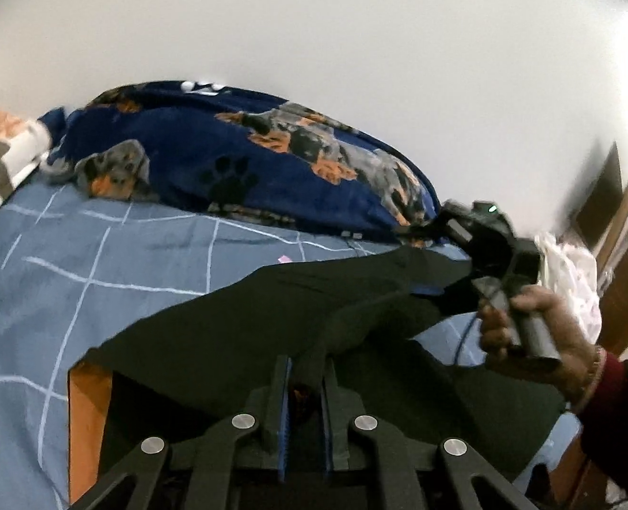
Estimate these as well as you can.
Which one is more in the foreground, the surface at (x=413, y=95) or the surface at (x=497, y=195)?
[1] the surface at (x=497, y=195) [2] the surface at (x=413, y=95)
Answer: [2]
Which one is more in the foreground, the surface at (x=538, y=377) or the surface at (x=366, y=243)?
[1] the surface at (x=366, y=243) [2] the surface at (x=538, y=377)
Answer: [2]
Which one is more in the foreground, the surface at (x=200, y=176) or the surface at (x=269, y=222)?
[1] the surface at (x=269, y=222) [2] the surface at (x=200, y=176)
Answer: [2]
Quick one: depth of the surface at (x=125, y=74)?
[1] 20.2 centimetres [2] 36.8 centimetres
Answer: [2]
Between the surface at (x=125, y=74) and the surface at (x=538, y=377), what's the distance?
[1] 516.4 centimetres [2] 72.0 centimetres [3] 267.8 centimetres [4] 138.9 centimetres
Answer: [2]
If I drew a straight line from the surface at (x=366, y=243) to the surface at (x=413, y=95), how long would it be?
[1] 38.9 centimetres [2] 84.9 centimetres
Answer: [1]
